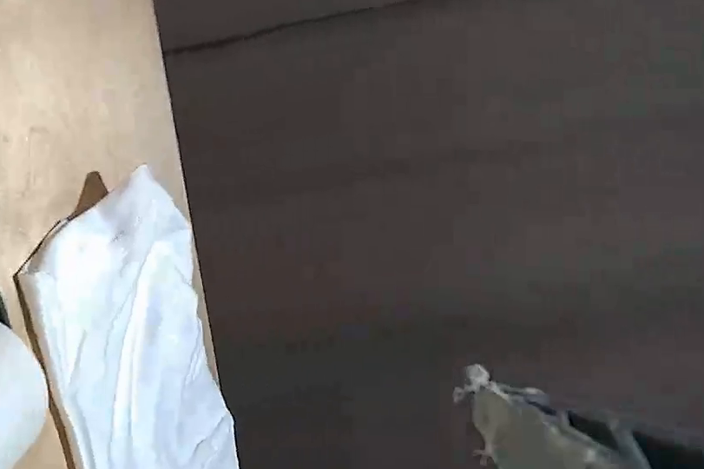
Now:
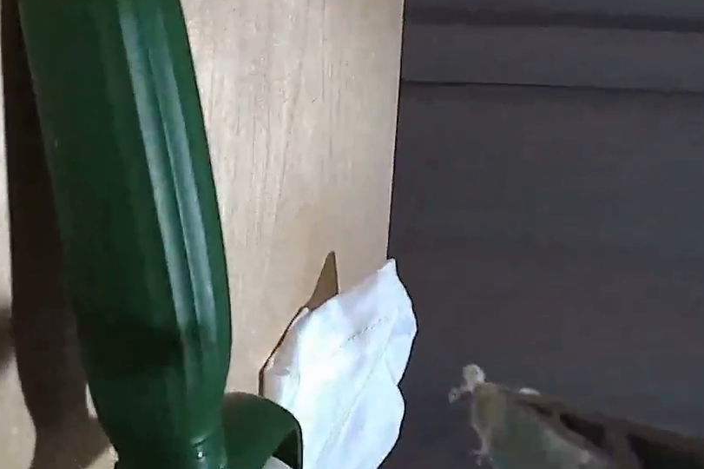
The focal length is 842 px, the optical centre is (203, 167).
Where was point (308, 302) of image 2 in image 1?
[67, 215]
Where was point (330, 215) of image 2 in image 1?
[83, 139]
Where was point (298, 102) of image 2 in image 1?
[1, 33]
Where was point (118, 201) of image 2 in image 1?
out of view
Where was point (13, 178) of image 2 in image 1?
out of view
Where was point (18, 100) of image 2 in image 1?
out of view
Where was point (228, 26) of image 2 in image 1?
out of view
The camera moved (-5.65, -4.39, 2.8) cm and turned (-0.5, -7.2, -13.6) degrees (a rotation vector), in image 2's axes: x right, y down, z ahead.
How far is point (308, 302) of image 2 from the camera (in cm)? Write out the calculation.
Match in image 1: (67, 215)
Lens distortion: small
Without the rotation = (67, 215) rotated by (0.5, 7.2, 13.6) degrees = (167, 187)
Disparity in x = 167 - 308 = -141 px
Pixels from centre = 167 - 203 = -36 px
Depth = (focal length · move right - pixels from centre · move ahead) / disparity = (842 · (-5.65) - (-36) · 2.8) / (-141) = (-4757.3 - (-100.8)) / (-141) = -4656.5 / (-141) = 33.0 cm
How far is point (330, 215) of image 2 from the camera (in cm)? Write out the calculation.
Match in image 1: (83, 139)
Lens distortion: small
Without the rotation = (83, 139) rotated by (0.5, 7.2, 13.6) degrees = (199, 117)
Disparity in x = 199 - 330 = -131 px
Pixels from centre = 199 - 203 = -4 px
Depth = (focal length · move right - pixels from centre · move ahead) / disparity = (842 · (-5.65) - (-4) · 2.8) / (-131) = (-4757.3 - (-11.2)) / (-131) = -4746.1 / (-131) = 36.2 cm
